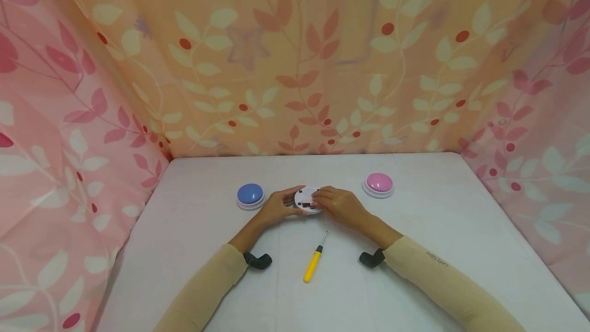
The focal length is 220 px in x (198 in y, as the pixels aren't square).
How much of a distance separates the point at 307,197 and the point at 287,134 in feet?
0.804

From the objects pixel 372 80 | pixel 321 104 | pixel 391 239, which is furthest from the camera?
pixel 321 104

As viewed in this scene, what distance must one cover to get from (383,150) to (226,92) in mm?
546

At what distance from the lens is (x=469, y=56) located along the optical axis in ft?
1.643

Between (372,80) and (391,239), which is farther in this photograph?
(372,80)

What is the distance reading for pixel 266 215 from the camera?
528mm

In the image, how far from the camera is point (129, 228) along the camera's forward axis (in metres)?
0.569

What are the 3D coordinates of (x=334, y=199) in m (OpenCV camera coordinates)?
(0.088, 0.085, 0.499)

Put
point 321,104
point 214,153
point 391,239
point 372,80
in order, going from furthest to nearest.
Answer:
point 214,153
point 321,104
point 372,80
point 391,239

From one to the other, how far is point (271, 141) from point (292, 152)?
9.3 centimetres

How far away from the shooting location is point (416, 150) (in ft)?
2.462

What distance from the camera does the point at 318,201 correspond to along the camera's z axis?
0.528 m

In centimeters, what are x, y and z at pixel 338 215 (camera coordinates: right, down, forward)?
(9.5, 12.3, 47.7)

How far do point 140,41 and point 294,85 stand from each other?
35.2cm

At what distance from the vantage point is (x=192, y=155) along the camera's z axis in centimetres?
76.3

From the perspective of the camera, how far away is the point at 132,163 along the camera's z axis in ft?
1.937

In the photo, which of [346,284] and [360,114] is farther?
[360,114]

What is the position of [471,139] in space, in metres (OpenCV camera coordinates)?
(0.569, -0.097, 0.700)

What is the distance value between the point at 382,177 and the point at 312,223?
27.0 centimetres

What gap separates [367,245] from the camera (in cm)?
52.4

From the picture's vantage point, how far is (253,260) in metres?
0.478

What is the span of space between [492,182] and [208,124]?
86.3 cm

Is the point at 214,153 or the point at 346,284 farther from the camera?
the point at 214,153
